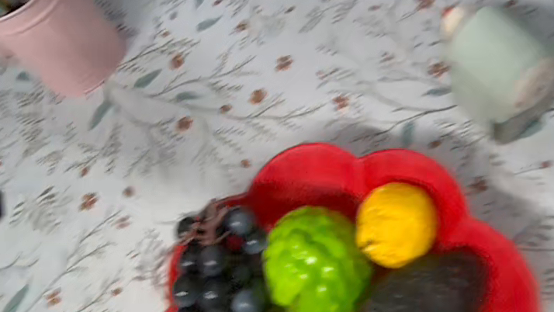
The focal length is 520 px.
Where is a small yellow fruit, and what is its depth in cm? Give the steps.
Location: (392, 222)
Endpoints: (356, 225), (437, 225)
Size in the image = 437 - 356 = 81 px
True size ≈ 5.4 cm
Distance = focal length · true size / size in the image = 520 · 5.4 / 81 = 34.7 cm
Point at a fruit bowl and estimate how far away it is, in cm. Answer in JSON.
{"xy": [315, 174], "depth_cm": 39.5}
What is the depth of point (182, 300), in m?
0.320
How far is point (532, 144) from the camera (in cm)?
40.8
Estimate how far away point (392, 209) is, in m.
0.343
